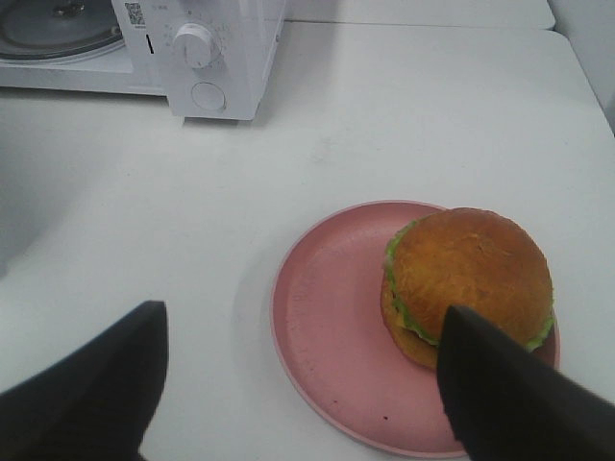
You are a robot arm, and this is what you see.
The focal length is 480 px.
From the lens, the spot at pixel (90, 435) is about 7.6 cm away.
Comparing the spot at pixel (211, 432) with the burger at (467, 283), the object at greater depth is the spot at pixel (211, 432).
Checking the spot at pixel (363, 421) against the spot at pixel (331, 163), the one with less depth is the spot at pixel (363, 421).
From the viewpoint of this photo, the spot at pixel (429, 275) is 29.1 cm away.
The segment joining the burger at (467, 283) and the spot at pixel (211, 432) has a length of 19.5 cm.
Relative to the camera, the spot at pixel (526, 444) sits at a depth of 8.4 cm.
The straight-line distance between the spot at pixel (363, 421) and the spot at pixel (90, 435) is 27.5 cm.
